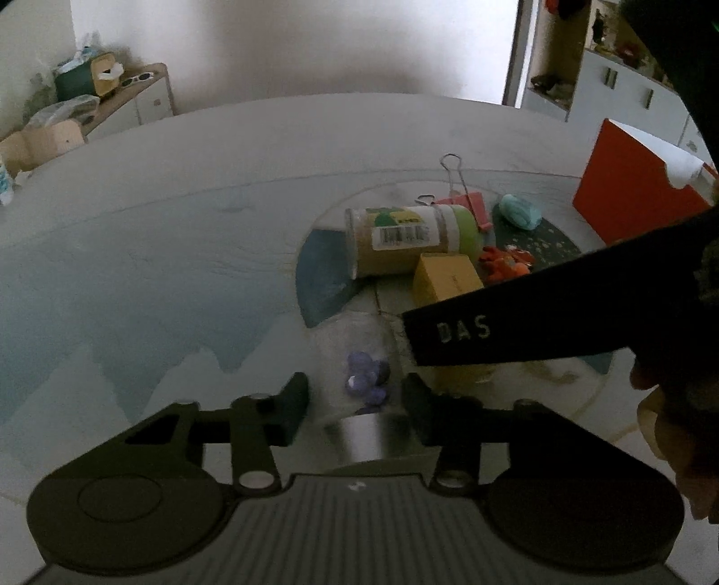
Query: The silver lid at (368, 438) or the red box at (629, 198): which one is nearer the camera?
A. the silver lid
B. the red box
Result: A.
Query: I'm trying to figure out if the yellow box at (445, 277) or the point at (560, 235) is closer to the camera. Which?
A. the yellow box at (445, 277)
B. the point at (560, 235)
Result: A.
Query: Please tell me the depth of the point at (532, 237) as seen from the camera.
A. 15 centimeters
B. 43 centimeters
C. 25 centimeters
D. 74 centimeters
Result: C.
